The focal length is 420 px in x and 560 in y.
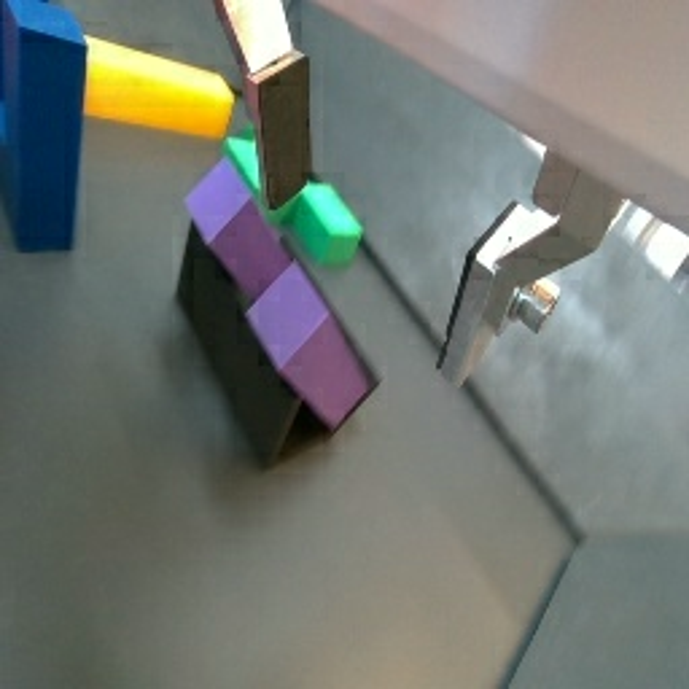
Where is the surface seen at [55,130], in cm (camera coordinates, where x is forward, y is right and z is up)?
(22.7, -15.3, 8.9)

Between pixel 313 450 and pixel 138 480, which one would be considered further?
pixel 313 450

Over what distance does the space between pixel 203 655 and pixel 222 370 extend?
123 mm

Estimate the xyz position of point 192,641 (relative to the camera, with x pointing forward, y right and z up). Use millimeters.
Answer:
(178, -61, -94)

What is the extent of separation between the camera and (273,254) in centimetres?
25.6

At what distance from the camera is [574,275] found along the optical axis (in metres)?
0.411

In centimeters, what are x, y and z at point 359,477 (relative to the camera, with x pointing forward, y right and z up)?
(27.6, 1.5, -6.4)

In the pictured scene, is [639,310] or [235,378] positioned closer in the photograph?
[235,378]

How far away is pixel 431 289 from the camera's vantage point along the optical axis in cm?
43.6

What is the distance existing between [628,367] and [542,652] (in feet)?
0.753

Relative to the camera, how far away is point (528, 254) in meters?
0.094

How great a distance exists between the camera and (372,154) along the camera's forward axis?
499 mm

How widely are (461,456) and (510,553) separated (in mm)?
64

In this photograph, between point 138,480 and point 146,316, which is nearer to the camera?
point 138,480

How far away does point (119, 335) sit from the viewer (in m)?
0.251

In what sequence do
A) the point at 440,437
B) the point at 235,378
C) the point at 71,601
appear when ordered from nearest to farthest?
the point at 71,601 < the point at 235,378 < the point at 440,437

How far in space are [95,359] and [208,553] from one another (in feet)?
0.347

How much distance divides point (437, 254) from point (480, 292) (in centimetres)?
35.4

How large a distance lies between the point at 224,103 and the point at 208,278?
246 millimetres

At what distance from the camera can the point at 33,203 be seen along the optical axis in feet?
0.790

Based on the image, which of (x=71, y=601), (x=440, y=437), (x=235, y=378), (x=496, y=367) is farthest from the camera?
(x=496, y=367)

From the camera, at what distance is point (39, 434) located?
0.197 metres

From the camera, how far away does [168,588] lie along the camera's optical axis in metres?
0.186
